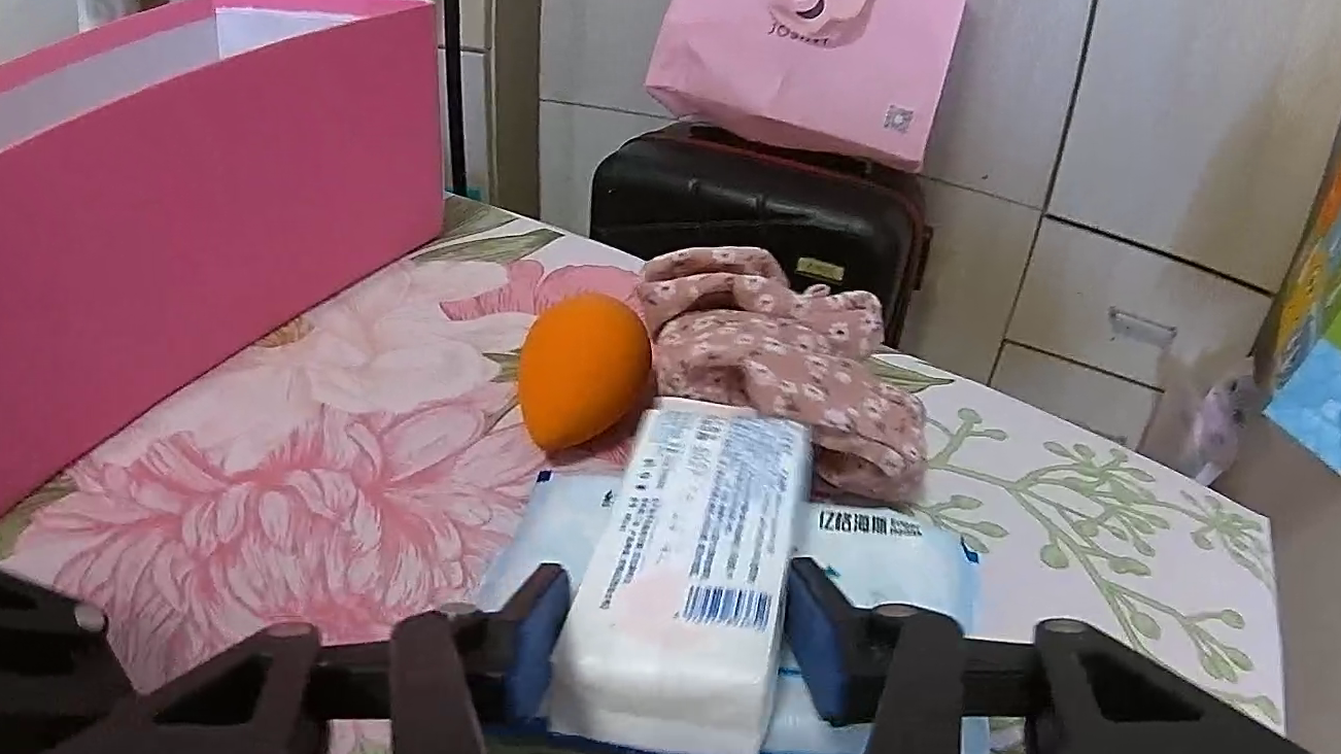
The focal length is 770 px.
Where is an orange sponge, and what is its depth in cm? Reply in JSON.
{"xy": [585, 384], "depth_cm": 22.1}
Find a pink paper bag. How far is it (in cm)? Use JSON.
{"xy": [817, 29], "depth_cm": 71.9}
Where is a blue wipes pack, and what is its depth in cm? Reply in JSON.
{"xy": [879, 585], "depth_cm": 16.9}
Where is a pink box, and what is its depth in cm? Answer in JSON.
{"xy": [147, 214], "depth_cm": 20.0}
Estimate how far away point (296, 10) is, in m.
0.314
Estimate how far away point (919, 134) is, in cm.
69.9
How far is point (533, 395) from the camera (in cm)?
22.5
